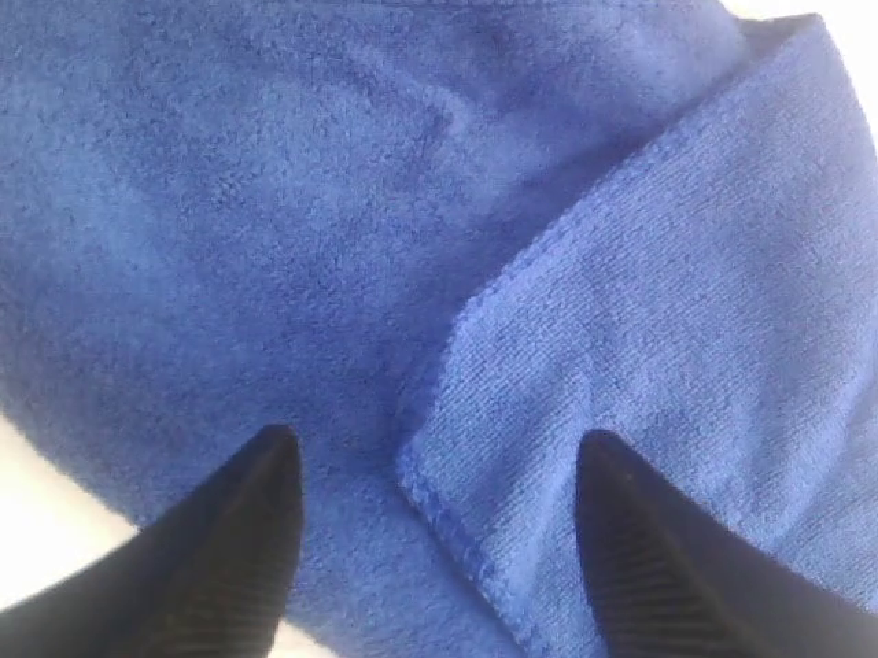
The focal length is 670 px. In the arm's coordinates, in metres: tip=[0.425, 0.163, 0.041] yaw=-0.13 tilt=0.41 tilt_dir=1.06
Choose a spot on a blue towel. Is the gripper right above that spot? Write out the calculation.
Blue towel: at (453, 236)
Where the gripper would land: (417, 458)
Gap right in the image ≈ 0.008 m
Gap up in the image ≈ 0.046 m
Image right, in the arm's axes = (cos(yaw), sin(yaw)) = (cos(-0.13), sin(-0.13)) = (0.992, -0.130)
Image up, in the arm's axes = (-sin(yaw), cos(yaw)) = (0.130, 0.992)
Move = gap right · image right + gap up · image up = 0.008 · (0.992, -0.130) + 0.046 · (0.130, 0.992) = (0.014, 0.045) m
Goal = tip + move = (0.425, 0.163) + (0.014, 0.045) = (0.439, 0.208) m
Distance to move = √(0.014² + 0.045²) = 0.047 m
Lined up (within 0.02 m)? 0.047 ≥ 0.02, so no
